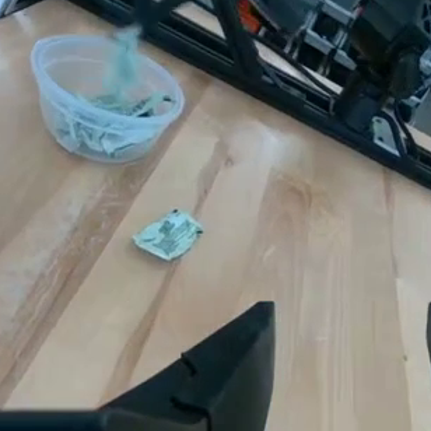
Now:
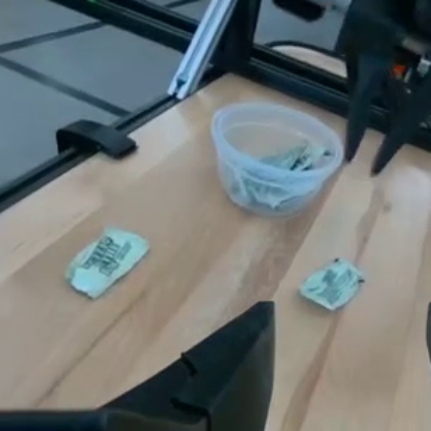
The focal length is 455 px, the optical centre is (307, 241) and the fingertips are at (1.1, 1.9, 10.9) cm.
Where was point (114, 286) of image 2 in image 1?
out of view
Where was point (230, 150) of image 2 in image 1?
[55, 88]
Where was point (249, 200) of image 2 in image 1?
[79, 145]
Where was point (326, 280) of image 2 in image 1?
[163, 231]
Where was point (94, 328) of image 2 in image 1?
out of view
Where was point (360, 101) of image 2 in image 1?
[205, 47]
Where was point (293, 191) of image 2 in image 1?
[130, 137]
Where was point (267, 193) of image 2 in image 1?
[102, 139]
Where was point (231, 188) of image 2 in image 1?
[58, 130]
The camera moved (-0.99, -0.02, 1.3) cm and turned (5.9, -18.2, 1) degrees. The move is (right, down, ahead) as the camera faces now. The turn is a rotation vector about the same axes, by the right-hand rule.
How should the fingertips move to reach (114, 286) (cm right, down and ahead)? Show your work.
Match in image 1: out of view, so can't triangulate
Estimated depth ≈ 27.4 cm
Right of the camera = (x − centre x) × depth ÷ focal length = (114 − 307) × 27.4 ÷ 455 = -11.6 cm
Down from the camera = (y − centre y) × depth ÷ focal length = (286 − 241) × 27.4 ÷ 455 = 2.7 cm
Offset = (right, down, depth) − fingertips = (-11.6, 2.7, 27.4) − (1.1, 1.9, 10.9) = (-12.7, 0.8, 16.5) cm
Between the fingers? no
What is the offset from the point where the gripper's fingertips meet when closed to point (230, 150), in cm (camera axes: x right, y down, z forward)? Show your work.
Match in image 1: (55, 88)
Lens distortion: small
With the camera's turn undone = (55, 88) rotated by (-5.9, 18.2, -1) degrees = (223, 155)
Shift in x = 223 − 230 = -7 px, too small to triangulate
Estimated depth ≈ 32.4 cm
Right of the camera = (x − centre x) × depth ÷ focal length = (230 − 307) × 32.4 ÷ 455 = -5.5 cm
Down from the camera = (y − centre y) × depth ÷ focal length = (150 − 241) × 32.4 ÷ 455 = -6.5 cm
Offset = (right, down, depth) − fingertips = (-5.5, -6.5, 32.4) − (1.1, 1.9, 10.9) = (-6.6, -8.4, 21.5) cm
Between the fingers? no
